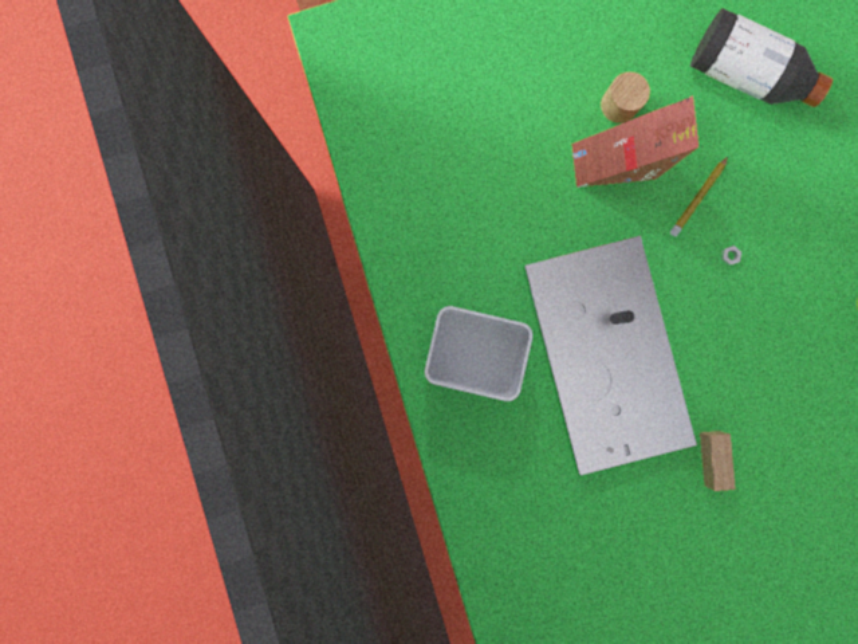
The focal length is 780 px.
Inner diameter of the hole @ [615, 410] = 11 millimetres
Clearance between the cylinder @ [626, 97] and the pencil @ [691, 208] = 94 millimetres
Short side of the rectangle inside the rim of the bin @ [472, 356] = 66 millimetres
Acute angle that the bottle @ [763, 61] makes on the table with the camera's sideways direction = 26°
